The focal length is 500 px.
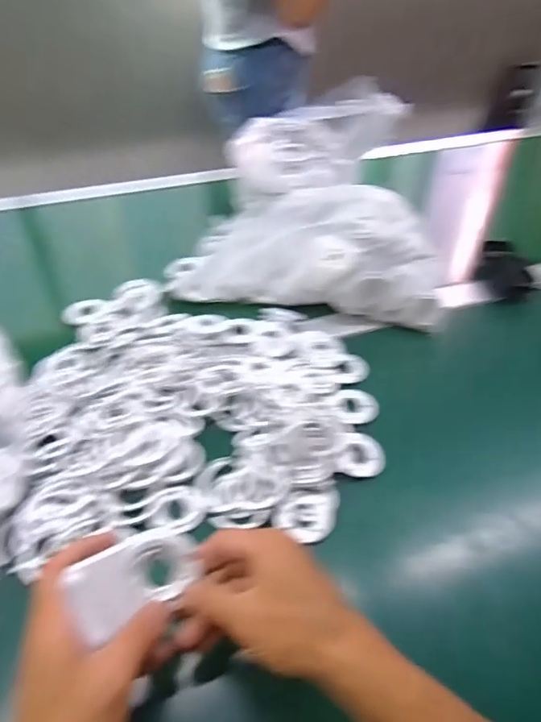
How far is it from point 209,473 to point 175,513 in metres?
0.046

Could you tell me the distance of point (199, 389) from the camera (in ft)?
1.683

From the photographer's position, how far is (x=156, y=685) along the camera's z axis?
38.3cm

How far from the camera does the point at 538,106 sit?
106.7 cm

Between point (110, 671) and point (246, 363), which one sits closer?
point (110, 671)

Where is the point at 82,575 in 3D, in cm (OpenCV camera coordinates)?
(-12.1, 13.8, 31.8)

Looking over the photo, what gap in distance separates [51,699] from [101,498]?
0.587ft

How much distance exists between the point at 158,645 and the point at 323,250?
0.434m

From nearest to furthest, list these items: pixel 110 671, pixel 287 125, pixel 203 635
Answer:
pixel 110 671, pixel 203 635, pixel 287 125

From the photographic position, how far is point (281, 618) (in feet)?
0.971

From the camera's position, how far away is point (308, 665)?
28.5 centimetres

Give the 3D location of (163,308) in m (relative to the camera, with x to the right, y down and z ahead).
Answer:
(-0.136, -0.067, 0.626)

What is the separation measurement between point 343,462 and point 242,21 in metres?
1.189

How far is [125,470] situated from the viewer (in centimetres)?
44.6

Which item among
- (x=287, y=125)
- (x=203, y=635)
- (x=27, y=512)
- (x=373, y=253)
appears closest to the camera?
(x=203, y=635)

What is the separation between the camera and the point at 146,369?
0.523 meters

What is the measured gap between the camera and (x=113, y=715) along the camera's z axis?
0.279 metres

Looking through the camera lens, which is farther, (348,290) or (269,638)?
(348,290)

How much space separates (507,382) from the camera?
0.624m

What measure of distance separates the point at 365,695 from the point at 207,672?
162 millimetres

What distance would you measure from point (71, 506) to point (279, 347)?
10.53 inches

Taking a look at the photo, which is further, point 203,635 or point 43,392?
point 43,392

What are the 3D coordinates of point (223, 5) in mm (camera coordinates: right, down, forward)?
(-114, -862, 1202)
